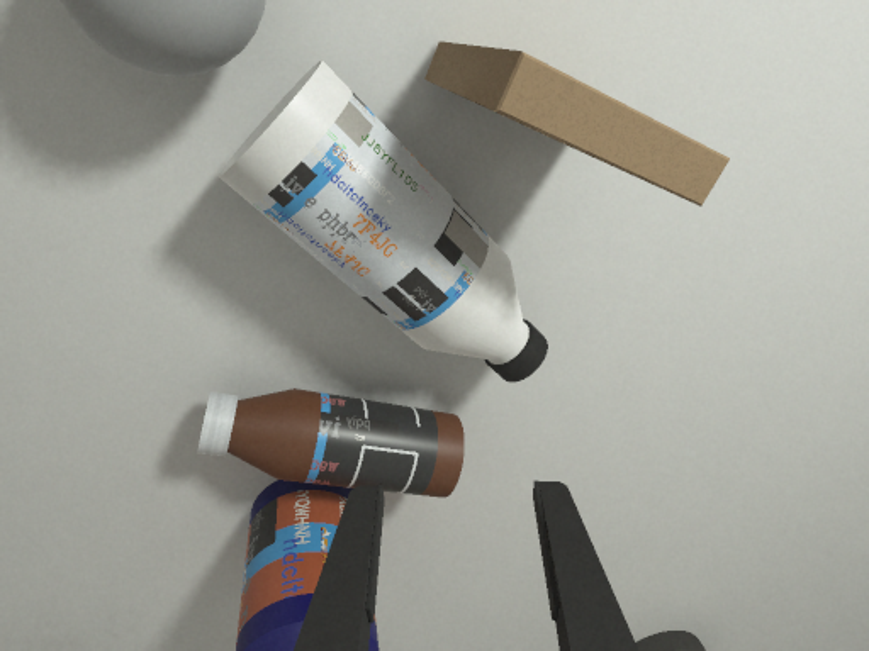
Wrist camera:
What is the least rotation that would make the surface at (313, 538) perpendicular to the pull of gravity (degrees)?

90 deg

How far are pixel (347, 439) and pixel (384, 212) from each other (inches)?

4.7 inches

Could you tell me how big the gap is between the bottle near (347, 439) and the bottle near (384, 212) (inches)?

1.4 inches

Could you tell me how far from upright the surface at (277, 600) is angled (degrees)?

1 deg

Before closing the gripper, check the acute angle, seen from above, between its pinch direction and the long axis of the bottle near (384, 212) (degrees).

50 deg

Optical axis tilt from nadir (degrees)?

30 deg

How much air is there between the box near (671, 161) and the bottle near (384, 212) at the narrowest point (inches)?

1.0 inches

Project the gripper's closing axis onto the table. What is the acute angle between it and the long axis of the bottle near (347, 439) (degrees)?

21 deg

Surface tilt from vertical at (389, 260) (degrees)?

82 deg

